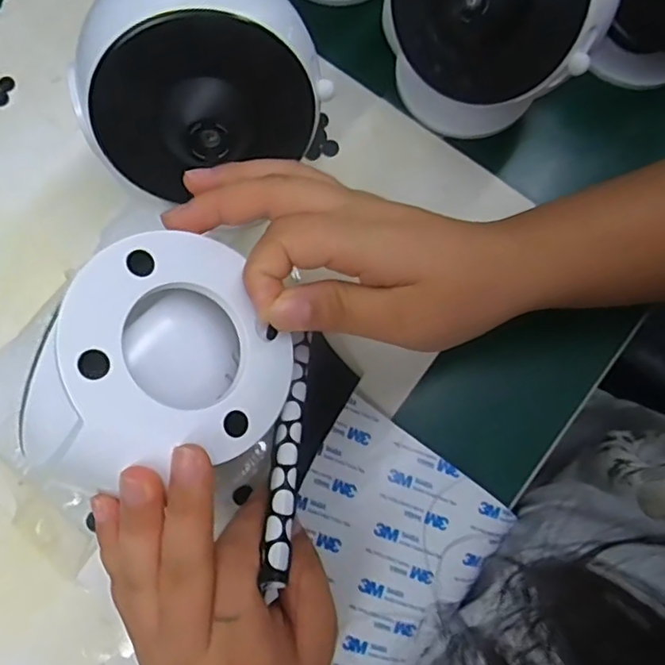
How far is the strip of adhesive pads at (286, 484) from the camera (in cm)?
23.2
